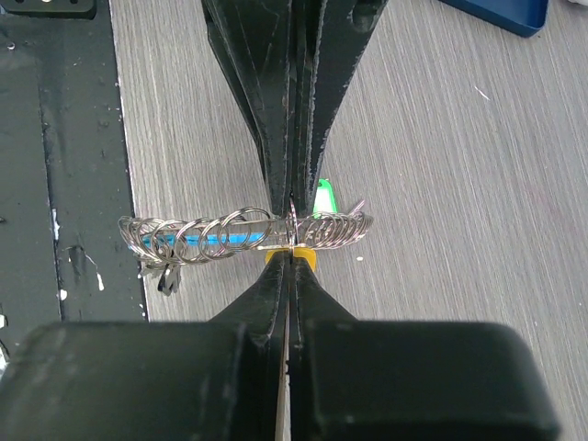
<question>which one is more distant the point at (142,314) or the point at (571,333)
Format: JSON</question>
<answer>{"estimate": "point at (571,333)"}</answer>
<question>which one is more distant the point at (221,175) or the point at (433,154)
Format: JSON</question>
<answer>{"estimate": "point at (433,154)"}</answer>
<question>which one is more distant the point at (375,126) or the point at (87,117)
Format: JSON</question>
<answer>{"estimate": "point at (375,126)"}</answer>
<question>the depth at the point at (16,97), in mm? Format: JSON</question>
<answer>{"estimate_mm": 289}</answer>
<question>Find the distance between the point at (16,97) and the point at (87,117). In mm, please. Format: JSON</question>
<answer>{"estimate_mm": 54}</answer>
